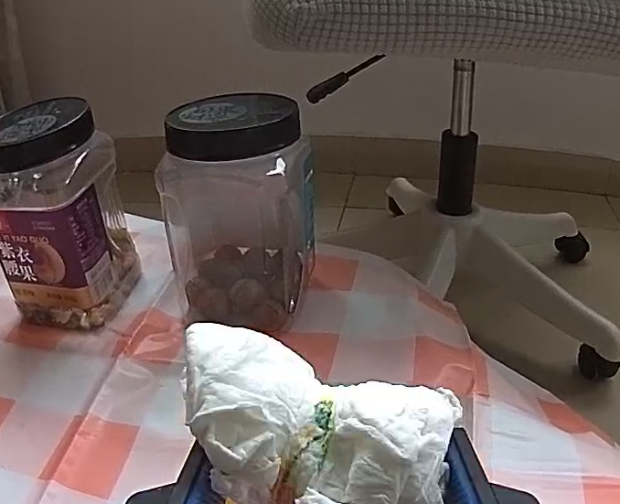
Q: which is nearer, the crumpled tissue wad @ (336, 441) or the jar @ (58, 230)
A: The crumpled tissue wad, by the look of it.
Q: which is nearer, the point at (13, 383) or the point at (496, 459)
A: The point at (496, 459), by the look of it.
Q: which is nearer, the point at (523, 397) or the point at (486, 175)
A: The point at (523, 397), by the look of it.
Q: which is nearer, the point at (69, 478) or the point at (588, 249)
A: The point at (69, 478), by the look of it.
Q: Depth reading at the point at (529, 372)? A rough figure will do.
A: It's 72cm away.
